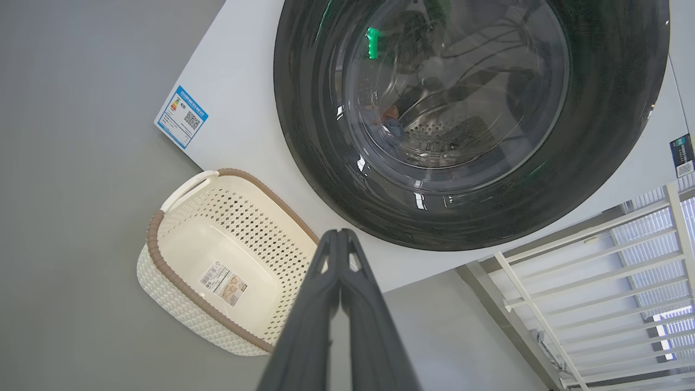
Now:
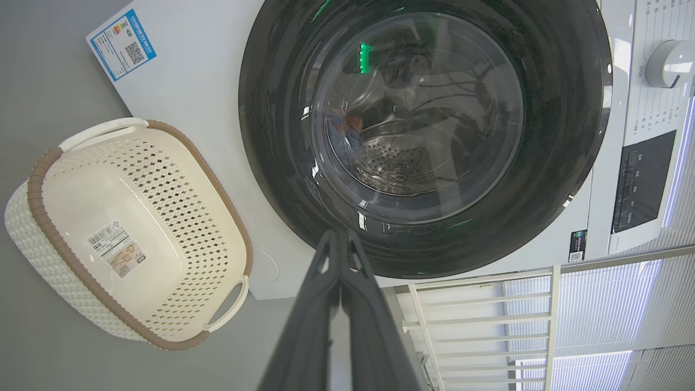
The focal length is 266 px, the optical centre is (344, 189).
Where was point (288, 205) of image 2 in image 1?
[351, 206]
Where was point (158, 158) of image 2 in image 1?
[234, 200]
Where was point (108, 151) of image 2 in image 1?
[195, 204]
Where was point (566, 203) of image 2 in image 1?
[648, 113]
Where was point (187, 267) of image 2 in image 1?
[281, 286]
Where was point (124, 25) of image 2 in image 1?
[177, 101]
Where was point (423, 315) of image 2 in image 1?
[524, 289]
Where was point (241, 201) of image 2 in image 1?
[311, 216]
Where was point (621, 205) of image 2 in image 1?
out of view
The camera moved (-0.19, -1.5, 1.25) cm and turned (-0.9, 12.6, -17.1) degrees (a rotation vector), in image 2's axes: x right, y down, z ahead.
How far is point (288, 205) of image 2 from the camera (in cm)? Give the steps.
In image 1: (351, 206)
Lens distortion: small
Corrected for the turn = (351, 206) rotated by (0.9, -12.6, 17.1) degrees = (288, 195)
Disparity in y = 195 - 205 = -10 px
Pixels from centre = 195 - 189 = 6 px
Depth = (focal length · move down - pixels from centre · move ahead) / disparity = (266 · (-1.5) - 6 · 1.25) / (-10) = (-399 - 7.5) / (-10) = -406.5 / (-10) = 40.6 cm
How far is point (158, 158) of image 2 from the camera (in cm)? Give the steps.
In image 1: (234, 200)
Lens distortion: small
Corrected for the turn = (234, 200) rotated by (0.9, -12.6, 17.1) degrees = (161, 150)
Disparity in y = 150 - 158 = -8 px, too small to triangulate
Estimated depth ≈ 40.5 cm
